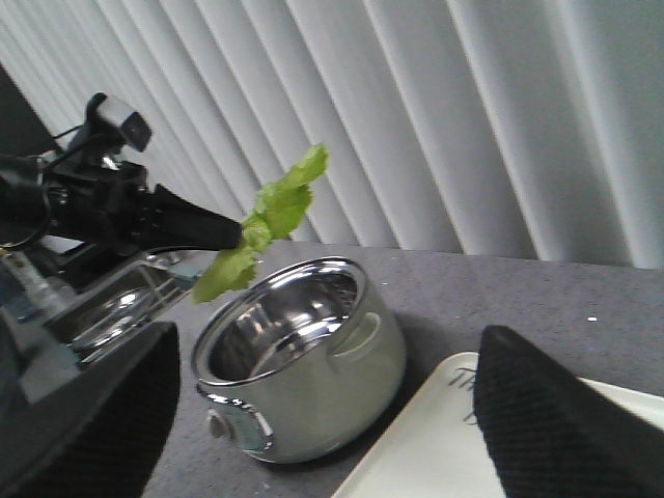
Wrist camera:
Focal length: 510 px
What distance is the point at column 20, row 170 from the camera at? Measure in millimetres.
391 mm.
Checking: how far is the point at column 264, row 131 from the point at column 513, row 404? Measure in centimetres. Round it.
Approximately 95 cm.
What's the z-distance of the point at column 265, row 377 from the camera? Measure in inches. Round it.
Close to 20 in.
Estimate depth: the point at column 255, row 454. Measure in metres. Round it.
Estimated at 0.57 m.
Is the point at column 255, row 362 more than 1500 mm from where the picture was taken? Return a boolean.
False
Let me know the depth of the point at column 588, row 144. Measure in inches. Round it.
Roughly 25 in.
